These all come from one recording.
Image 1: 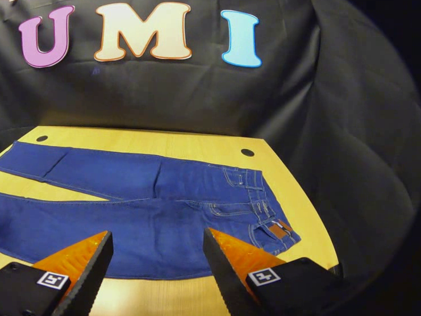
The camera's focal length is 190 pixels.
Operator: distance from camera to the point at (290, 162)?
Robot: 86.5cm.
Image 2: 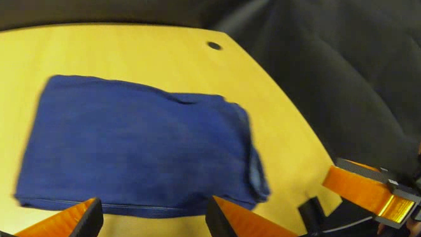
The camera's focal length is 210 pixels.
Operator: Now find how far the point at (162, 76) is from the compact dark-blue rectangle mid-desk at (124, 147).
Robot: 21.7cm.
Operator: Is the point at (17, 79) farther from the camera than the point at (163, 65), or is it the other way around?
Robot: The point at (163, 65).
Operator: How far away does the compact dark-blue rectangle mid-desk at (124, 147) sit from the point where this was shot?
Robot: 25.3cm.
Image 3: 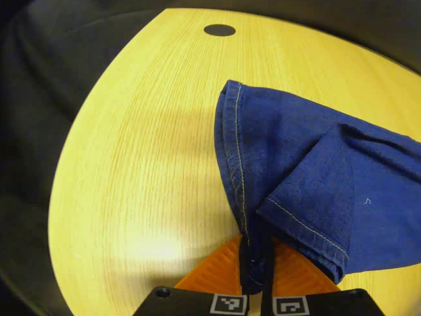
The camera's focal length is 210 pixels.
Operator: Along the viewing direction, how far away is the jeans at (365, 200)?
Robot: 14.7cm.
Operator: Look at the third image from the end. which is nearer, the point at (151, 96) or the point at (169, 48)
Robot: The point at (169, 48).
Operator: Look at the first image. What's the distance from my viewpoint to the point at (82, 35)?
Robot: 38.4cm.
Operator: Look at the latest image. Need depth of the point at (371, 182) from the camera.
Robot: 15.5cm.
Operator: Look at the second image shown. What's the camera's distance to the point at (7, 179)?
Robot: 14.6cm.
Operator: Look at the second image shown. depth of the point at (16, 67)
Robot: 25.4cm.
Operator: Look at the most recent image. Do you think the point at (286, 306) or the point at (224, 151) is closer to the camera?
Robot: The point at (286, 306).
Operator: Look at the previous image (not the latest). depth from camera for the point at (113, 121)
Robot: 27.2cm.
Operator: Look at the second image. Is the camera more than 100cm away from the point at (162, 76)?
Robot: No.
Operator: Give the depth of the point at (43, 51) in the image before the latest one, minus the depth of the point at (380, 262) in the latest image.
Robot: 19.9cm.
